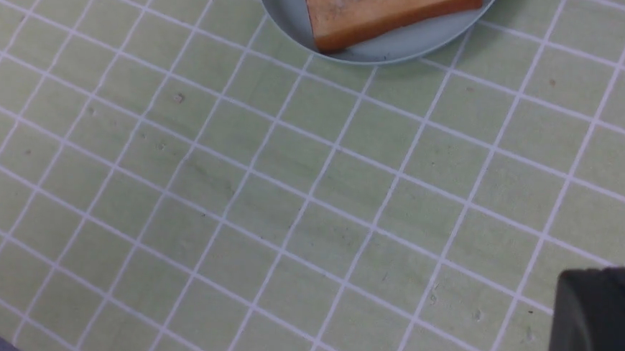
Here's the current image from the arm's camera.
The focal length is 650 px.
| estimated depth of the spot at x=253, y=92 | 0.47 metres. |
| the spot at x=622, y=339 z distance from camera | 0.09 metres. |
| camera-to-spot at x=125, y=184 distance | 0.47 metres. |
